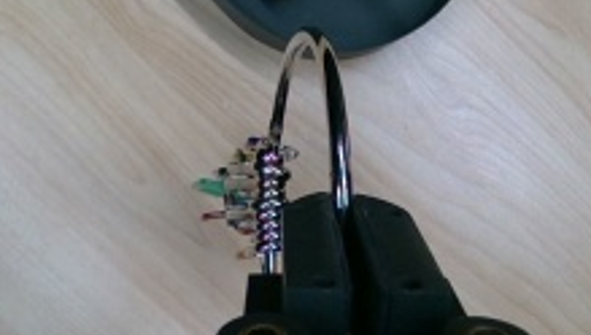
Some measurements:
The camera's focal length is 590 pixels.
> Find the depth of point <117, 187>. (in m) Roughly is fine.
0.31 metres
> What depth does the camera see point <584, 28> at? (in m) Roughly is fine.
0.35 metres
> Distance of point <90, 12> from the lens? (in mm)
310 millimetres
